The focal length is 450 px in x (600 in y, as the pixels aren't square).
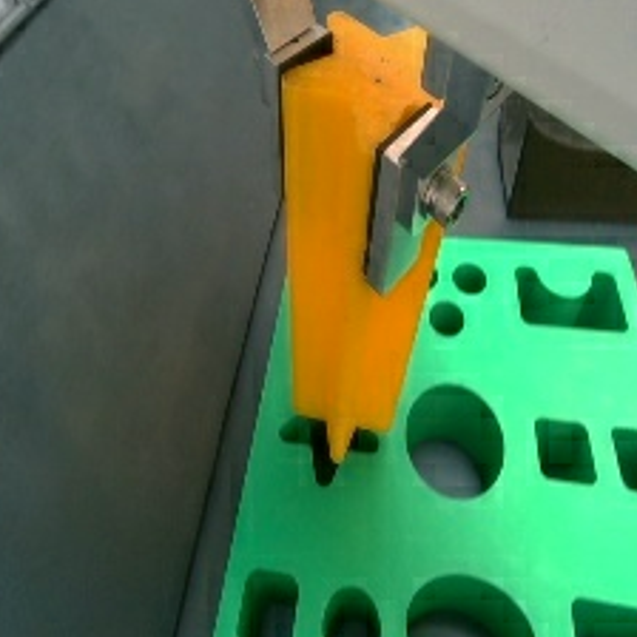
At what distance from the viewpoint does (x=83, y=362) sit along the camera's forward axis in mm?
256

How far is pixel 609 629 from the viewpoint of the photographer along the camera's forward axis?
0.708ft

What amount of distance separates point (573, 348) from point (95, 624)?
28.9 cm

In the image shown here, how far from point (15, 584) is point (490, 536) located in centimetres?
22.8

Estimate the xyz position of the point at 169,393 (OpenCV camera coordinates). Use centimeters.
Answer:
(-9.7, 3.7, 28.9)

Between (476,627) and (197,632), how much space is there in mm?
154

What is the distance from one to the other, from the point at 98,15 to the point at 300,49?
28.6cm

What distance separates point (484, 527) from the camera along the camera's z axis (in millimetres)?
221

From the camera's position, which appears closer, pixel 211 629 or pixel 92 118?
pixel 211 629

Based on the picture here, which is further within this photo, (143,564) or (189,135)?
(189,135)

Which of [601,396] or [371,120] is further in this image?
[601,396]

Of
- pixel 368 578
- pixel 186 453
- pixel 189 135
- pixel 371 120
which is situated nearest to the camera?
pixel 371 120

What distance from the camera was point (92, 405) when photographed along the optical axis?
253 millimetres

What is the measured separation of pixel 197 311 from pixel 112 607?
149 millimetres

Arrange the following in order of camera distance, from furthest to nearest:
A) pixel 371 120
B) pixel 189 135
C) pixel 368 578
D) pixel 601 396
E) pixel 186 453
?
pixel 189 135
pixel 186 453
pixel 601 396
pixel 368 578
pixel 371 120

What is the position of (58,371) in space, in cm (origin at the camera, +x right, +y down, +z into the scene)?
(-14.5, 2.2, 24.5)

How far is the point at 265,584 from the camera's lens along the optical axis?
230 mm

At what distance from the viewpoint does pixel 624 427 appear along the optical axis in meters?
0.240

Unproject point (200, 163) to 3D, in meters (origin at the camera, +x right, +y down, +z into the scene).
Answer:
(-0.097, -0.096, 0.362)

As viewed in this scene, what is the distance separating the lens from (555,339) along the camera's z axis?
27.0 cm

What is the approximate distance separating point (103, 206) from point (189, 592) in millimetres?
192

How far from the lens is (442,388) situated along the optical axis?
0.866ft

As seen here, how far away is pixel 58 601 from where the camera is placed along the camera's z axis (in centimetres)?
21.8
